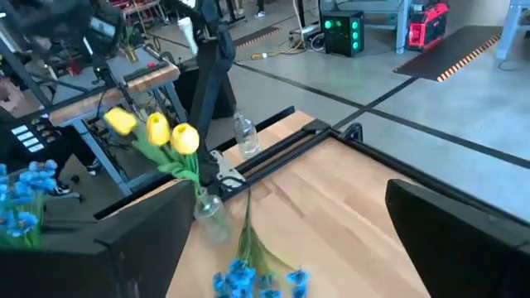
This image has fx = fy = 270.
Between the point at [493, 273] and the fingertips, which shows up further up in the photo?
The fingertips.
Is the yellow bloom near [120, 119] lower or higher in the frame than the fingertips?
Higher.
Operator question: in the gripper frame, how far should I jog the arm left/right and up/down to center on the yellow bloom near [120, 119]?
Left by 24.6 centimeters / down by 5.7 centimeters.
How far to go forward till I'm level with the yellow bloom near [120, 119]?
33.1 centimeters.
